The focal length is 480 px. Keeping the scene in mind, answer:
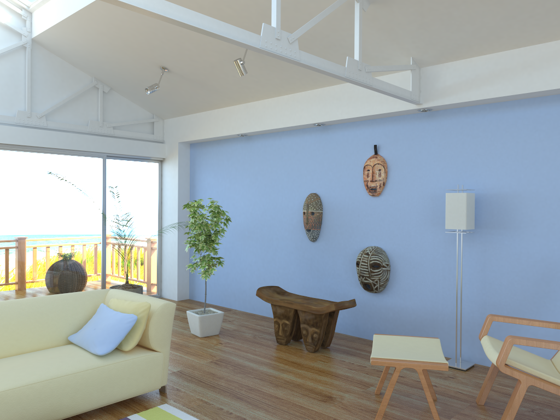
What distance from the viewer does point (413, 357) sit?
9.72 feet

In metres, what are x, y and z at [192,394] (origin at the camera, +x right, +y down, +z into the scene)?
(-0.61, 1.30, 3.41)

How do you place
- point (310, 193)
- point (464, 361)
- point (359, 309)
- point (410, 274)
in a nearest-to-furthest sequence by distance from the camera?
point (464, 361) → point (410, 274) → point (359, 309) → point (310, 193)

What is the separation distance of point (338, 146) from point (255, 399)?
2.76 meters

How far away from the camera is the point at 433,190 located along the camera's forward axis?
4.39 meters

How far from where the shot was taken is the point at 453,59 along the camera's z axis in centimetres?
403

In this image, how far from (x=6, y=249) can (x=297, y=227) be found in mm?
3300

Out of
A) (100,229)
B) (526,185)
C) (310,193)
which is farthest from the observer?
(100,229)

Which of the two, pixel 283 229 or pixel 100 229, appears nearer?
pixel 283 229

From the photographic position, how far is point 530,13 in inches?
132

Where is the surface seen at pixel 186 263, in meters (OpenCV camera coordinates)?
(-1.32, 0.75, 6.84)

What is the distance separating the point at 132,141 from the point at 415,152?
385cm

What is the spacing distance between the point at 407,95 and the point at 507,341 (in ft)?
7.20

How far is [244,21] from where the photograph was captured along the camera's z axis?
14.0ft

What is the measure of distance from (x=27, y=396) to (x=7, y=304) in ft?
2.95

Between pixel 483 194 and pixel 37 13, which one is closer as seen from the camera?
pixel 483 194

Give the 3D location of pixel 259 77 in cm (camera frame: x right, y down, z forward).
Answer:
(-22, -140, 512)

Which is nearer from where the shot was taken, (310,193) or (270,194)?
(310,193)

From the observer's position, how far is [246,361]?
4.14 m

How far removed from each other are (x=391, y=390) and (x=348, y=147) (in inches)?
109

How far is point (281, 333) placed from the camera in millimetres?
4636

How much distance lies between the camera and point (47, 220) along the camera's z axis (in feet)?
19.0

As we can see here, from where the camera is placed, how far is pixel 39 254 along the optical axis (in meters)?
5.74
